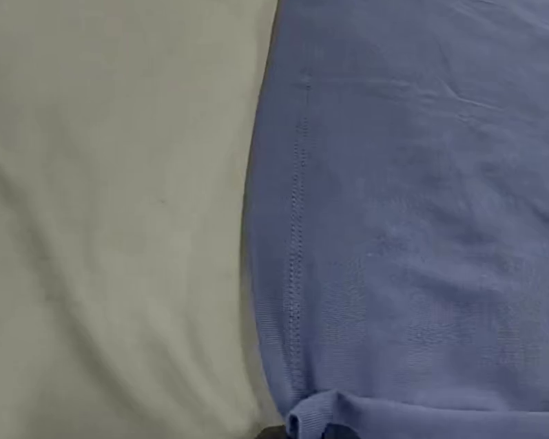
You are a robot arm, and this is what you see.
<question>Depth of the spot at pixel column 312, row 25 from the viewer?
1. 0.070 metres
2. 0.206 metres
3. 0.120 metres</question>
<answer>2</answer>
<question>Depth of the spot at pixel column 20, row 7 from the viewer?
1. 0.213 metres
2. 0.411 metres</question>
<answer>1</answer>
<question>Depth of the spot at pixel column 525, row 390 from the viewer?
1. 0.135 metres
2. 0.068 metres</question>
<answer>1</answer>
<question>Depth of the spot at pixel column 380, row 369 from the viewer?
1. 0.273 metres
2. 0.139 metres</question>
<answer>2</answer>
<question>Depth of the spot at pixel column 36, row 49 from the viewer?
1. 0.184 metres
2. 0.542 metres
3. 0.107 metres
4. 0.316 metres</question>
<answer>1</answer>
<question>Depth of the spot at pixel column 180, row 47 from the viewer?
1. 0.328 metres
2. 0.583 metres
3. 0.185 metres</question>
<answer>3</answer>
